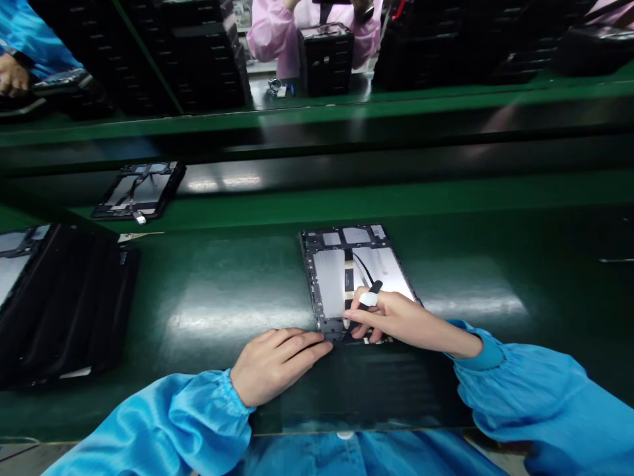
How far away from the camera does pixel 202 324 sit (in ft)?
1.013

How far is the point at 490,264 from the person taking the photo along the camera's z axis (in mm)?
391

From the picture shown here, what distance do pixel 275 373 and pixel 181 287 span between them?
240mm

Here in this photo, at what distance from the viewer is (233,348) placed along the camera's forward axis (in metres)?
0.293

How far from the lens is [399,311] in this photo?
25.1 cm

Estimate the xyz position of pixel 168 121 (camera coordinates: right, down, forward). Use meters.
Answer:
(-0.551, -0.573, 0.728)

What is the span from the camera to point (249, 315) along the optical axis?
32.1cm

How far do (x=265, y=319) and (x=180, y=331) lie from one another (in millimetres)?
133

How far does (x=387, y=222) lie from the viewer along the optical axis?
0.443 metres

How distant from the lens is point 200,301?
33.1cm

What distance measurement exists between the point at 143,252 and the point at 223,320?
24.2 centimetres

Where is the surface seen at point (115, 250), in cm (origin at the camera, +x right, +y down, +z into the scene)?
(-36.3, 3.0, 34.3)

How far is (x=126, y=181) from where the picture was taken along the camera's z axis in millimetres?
500

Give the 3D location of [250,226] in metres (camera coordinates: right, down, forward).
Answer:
(-0.140, -0.031, 0.426)

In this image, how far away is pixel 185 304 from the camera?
327mm

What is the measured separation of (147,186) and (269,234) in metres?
0.392
